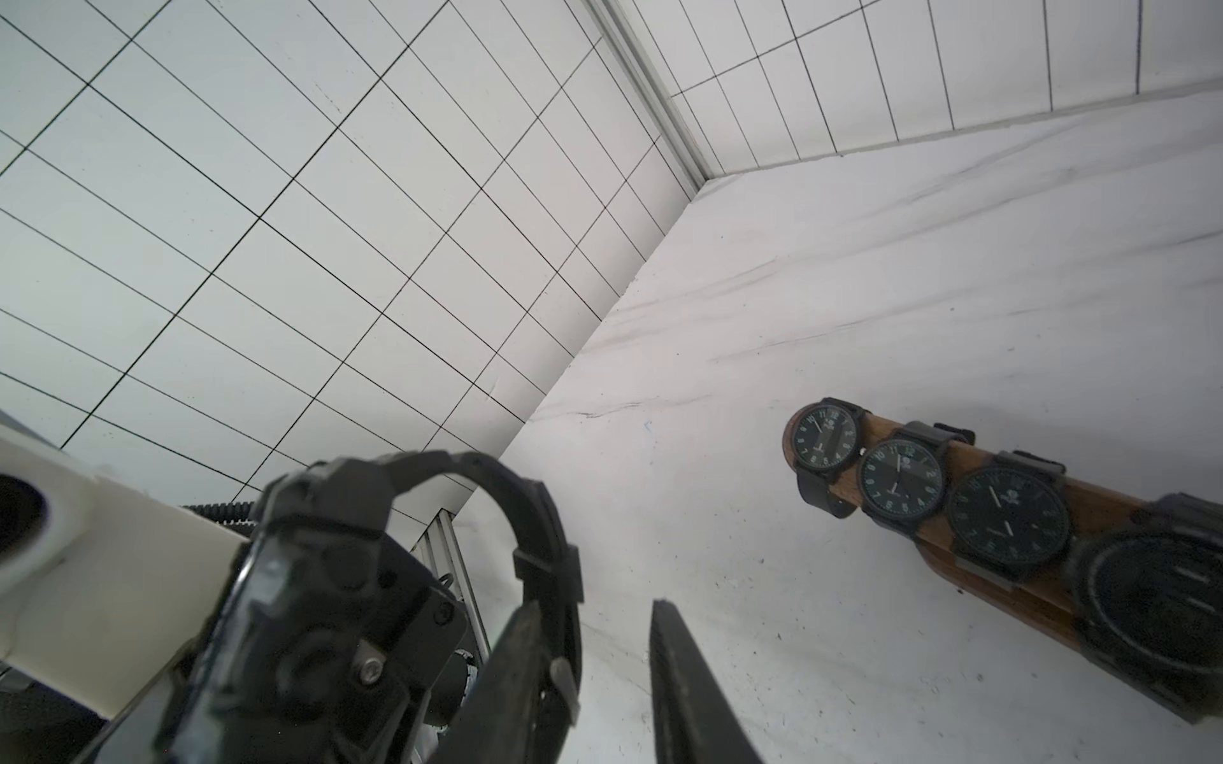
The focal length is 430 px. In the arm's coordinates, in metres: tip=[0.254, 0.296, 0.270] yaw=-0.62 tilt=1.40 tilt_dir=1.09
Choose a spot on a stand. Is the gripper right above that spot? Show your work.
Stand: pixel (1099, 506)
Where the gripper would land: below the image
Offset right in the image ≈ 0.132 m
Offset up in the image ≈ 0.067 m
Image right, in the arm's axes = (cos(yaw), sin(yaw)) = (cos(-0.62), sin(-0.62)) = (0.814, -0.581)
Image up, in the arm's axes = (-sin(yaw), cos(yaw)) = (0.581, 0.814)
Move = offset right × image right + offset up × image up = 0.132 × (0.814, -0.581) + 0.067 × (0.581, 0.814) = (0.146, -0.022) m
Goal = tip + move = (0.254, 0.296) + (0.146, -0.022) = (0.400, 0.274) m
Length of the move = √(0.146² + (-0.022)²) = 0.148 m
Lined up (within 0.02 m)? 0.148 ≥ 0.02, so no
